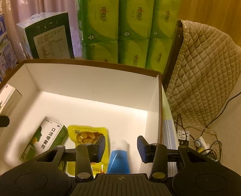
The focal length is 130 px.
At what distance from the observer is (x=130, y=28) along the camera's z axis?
0.860 feet

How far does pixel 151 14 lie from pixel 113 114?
257mm

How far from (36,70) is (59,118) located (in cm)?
14.1

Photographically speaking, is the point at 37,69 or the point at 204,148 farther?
the point at 204,148

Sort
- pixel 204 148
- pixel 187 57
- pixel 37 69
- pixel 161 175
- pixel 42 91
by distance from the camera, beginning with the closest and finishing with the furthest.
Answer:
1. pixel 161 175
2. pixel 37 69
3. pixel 42 91
4. pixel 187 57
5. pixel 204 148

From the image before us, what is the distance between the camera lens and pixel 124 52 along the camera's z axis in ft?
1.004

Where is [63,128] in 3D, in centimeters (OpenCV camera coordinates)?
(-11.6, 6.0, 23.7)

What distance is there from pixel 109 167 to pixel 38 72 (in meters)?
0.283

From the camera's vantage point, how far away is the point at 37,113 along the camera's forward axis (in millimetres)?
284

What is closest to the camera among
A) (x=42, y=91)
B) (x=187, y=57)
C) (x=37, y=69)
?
(x=37, y=69)

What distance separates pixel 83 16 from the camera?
215 mm

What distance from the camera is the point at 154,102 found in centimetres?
21.9

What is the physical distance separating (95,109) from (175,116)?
1.529 ft

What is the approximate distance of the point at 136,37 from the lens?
11.19 inches

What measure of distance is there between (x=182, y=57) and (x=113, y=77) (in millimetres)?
292

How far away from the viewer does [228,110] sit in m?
0.517

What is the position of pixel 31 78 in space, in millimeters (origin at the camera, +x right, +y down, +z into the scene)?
(-255, -62, 300)

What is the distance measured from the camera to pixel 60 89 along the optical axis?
0.310 metres

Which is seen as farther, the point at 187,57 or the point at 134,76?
the point at 187,57

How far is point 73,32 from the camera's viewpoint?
12.74 inches

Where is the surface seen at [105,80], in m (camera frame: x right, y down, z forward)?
(-0.032, -0.036, 0.258)

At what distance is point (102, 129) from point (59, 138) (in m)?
0.095

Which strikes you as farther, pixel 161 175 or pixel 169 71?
pixel 169 71
